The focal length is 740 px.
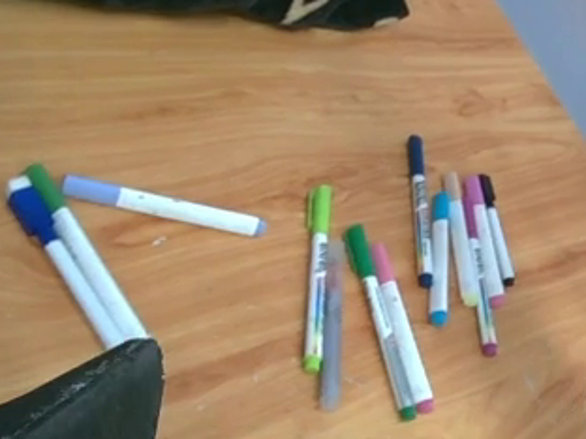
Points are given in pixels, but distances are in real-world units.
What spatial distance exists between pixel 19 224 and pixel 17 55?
118 mm

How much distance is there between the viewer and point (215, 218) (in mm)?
456

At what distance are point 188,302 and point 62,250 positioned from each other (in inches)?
2.91

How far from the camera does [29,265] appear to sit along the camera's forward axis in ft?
1.291

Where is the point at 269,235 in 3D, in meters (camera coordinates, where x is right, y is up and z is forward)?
(-0.014, -0.011, 0.483)

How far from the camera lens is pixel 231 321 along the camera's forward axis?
43.3cm

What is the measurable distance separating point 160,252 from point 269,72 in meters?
0.196

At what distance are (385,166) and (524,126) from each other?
0.219 meters

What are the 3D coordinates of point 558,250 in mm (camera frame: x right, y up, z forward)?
(238, -27, 637)

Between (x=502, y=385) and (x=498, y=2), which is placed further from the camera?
(x=498, y=2)

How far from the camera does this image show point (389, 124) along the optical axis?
611mm

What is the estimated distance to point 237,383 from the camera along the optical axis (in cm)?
41.2

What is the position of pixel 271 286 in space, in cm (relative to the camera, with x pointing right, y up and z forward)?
(-1.3, -4.2, 46.1)

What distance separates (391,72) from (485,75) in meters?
0.133

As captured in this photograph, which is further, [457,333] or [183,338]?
[457,333]

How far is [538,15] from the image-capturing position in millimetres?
853

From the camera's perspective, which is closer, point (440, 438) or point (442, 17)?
point (440, 438)

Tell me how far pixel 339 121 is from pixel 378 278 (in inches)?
5.71

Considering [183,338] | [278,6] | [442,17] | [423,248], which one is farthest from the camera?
[442,17]

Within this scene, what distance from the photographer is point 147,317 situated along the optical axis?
0.409 meters

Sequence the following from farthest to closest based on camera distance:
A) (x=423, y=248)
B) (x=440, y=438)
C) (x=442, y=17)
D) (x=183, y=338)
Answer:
(x=442, y=17) > (x=423, y=248) > (x=440, y=438) > (x=183, y=338)

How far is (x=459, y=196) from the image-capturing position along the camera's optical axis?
23.08 inches

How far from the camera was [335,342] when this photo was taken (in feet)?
1.467
